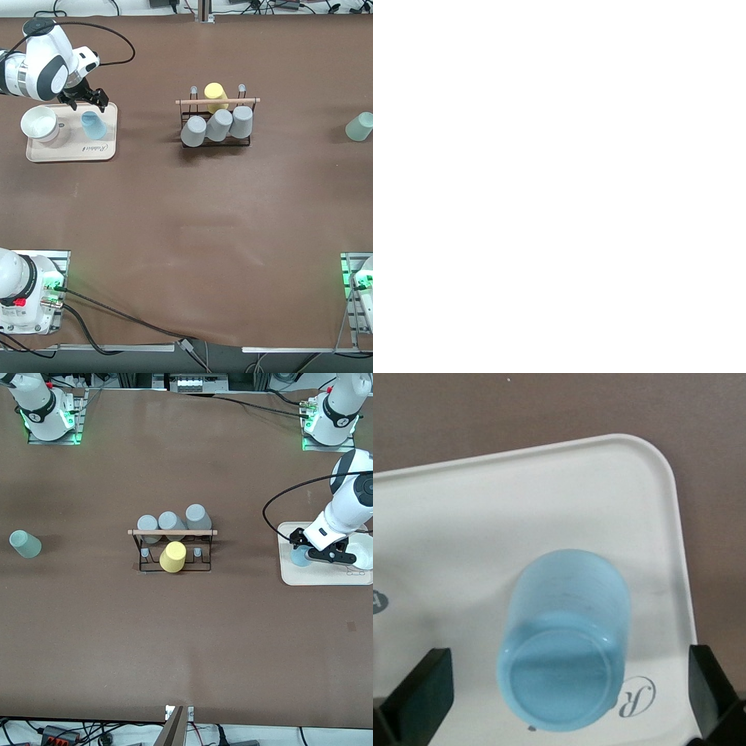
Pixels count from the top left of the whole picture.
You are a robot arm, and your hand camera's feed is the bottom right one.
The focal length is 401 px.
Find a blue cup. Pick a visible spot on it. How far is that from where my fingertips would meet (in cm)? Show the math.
Where the fingertips would meet: at (572, 653), depth ≈ 16.4 cm
Blue cup: at (566, 641), depth ≈ 16.6 cm
Ahead = object depth - fingertip depth = 16.6 - 16.4 = 0.2 cm
Right of the fingertips ≈ -0.2 cm
Down from the fingertips ≈ -0.5 cm
Distance = √(ahead² + right² + down²) = √(0.2² + (-0.2)² + (-0.5)²) = 0.6 cm
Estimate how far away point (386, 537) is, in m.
0.24
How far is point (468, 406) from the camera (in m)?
0.24
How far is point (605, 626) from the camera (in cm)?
17.8
